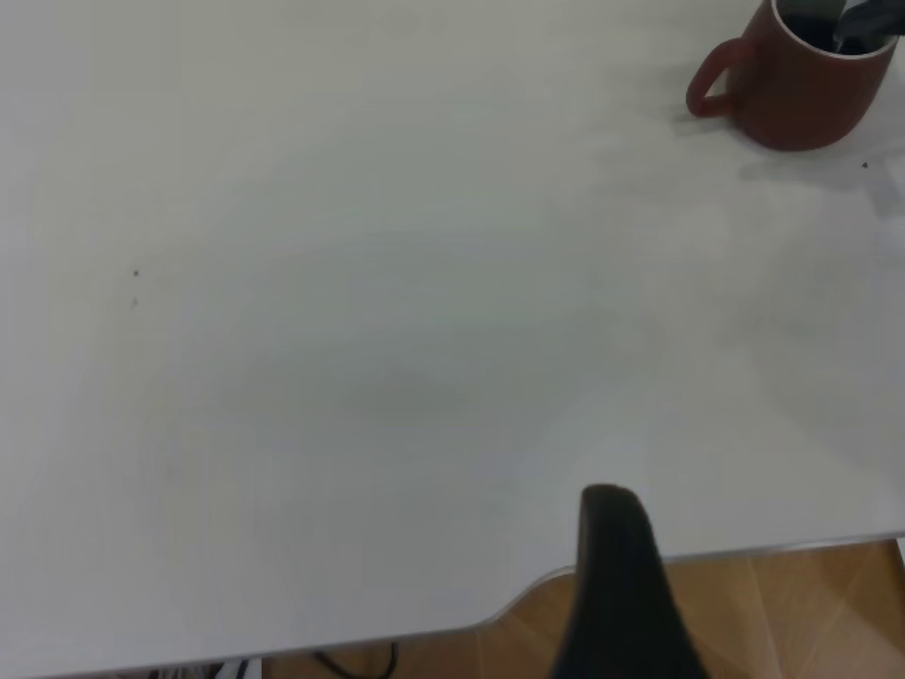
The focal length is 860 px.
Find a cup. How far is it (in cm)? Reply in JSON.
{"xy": [796, 95], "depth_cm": 53.7}
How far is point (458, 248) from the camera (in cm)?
55.8
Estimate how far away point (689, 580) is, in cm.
170.8
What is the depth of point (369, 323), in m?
0.534
